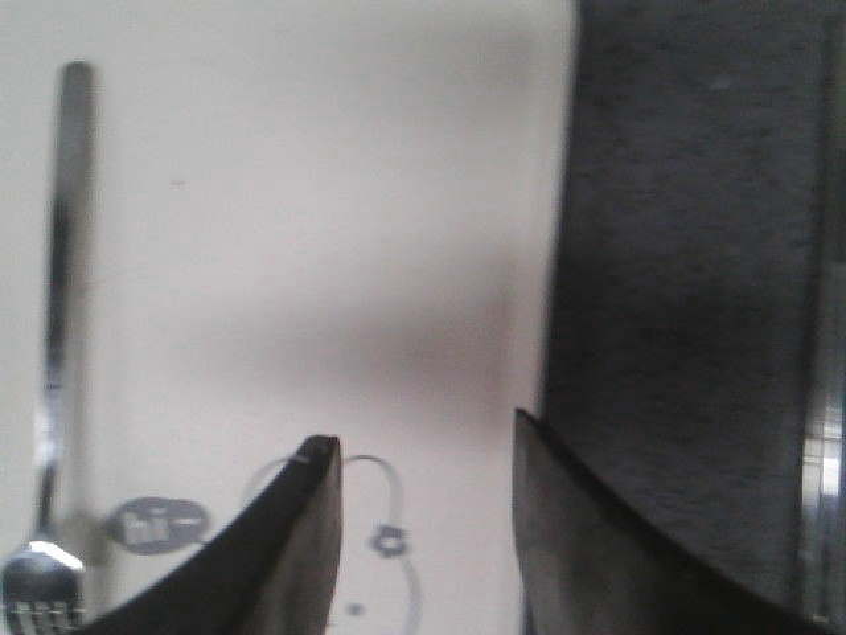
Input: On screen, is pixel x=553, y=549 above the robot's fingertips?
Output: no
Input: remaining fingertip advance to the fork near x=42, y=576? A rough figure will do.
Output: 5 centimetres
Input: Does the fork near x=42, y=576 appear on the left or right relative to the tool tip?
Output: left
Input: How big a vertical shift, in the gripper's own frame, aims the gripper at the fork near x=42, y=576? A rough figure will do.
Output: down 7 centimetres
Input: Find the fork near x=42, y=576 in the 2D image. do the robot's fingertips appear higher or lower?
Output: higher
